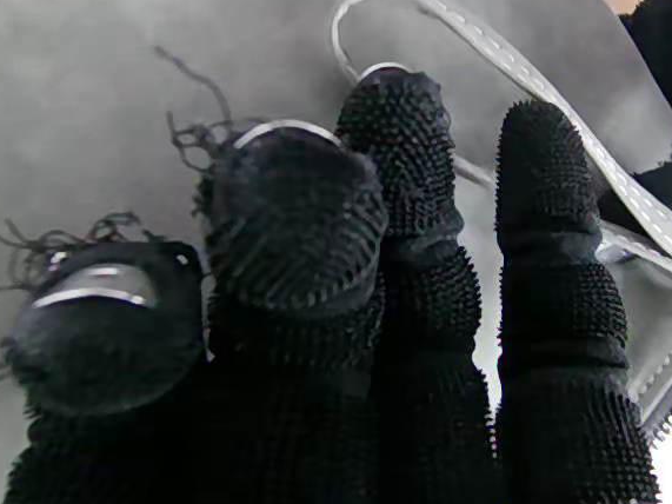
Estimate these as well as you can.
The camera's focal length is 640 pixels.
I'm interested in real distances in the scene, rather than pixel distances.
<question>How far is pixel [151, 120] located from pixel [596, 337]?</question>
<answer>96 mm.</answer>
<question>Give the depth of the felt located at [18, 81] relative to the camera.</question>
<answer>130 mm.</answer>
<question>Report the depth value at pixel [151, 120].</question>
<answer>135 mm.</answer>
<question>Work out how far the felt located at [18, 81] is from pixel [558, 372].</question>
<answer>113 mm.</answer>
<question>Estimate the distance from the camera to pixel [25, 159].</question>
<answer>128 mm.</answer>
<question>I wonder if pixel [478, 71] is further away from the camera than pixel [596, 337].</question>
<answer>Yes.</answer>
